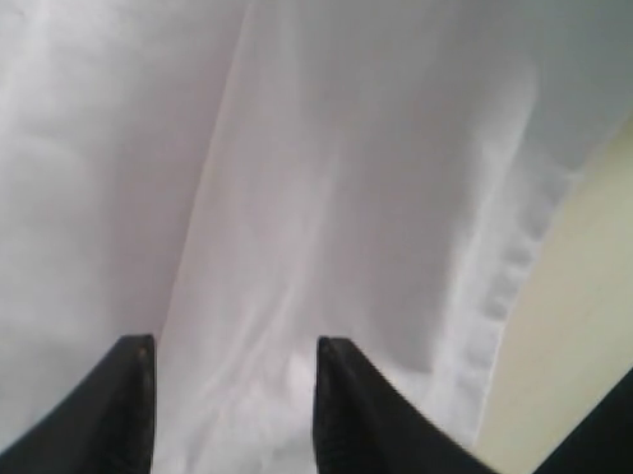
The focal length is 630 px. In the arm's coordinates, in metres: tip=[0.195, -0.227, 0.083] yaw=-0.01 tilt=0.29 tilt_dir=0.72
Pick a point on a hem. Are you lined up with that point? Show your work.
Hem: at (499, 308)
Going straight down, the gripper lands at: (179, 262)
Gap right in the picture ≈ 0.120 m
Gap up in the picture ≈ -0.024 m
Picture right, in the arm's axes = (cos(yaw), sin(yaw)) = (cos(-0.01), sin(-0.01)) = (1.000, -0.010)
Picture up, in the arm's axes = (-sin(yaw), cos(yaw)) = (0.010, 1.000)
Move = gap right × picture right + gap up × picture up = 0.120 × (1.000, -0.010) + (-0.024) × (0.010, 1.000) = (0.120, -0.025) m
Goal = tip + move = (0.195, -0.227) + (0.120, -0.025) = (0.315, -0.252) m
Distance to move = √(0.120² + (-0.025)²) = 0.123 m
Lined up (within 0.02 m)? 0.123 ≥ 0.02, so no
